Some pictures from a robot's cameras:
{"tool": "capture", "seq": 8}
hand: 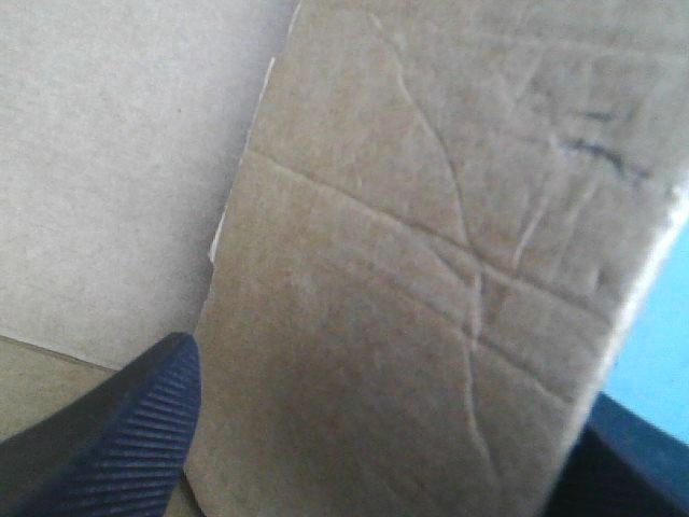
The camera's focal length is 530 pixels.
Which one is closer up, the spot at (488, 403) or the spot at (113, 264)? The spot at (488, 403)
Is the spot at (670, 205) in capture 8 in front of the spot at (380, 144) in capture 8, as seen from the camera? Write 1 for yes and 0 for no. 1
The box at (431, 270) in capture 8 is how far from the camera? 0.098 m
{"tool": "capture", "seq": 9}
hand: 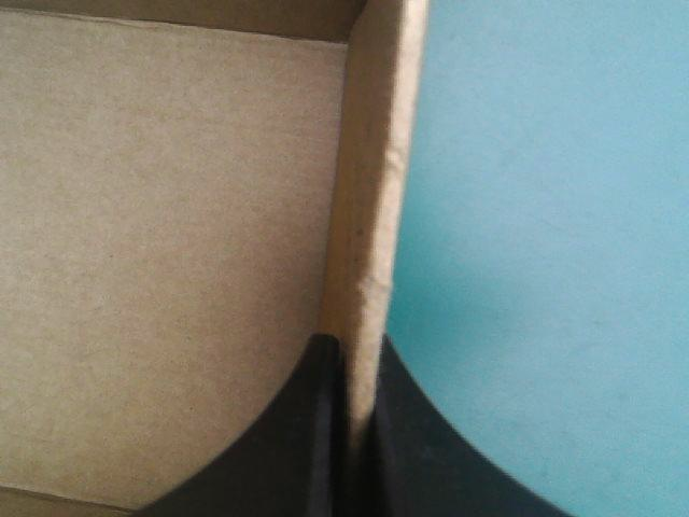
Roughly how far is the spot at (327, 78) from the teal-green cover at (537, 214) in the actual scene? 0.086 m
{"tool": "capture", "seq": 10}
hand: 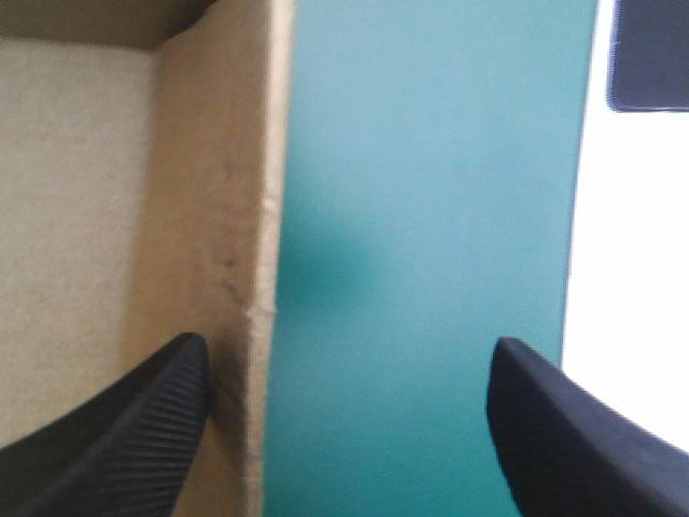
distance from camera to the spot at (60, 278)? 0.197 m
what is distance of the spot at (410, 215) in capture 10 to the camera 0.225 m
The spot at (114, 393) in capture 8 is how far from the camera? 0.090 m
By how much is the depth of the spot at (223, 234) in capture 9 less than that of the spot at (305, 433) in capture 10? 0.039 m
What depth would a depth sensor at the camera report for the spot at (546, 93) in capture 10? 0.228 m
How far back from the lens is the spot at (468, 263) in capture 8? 0.093 m
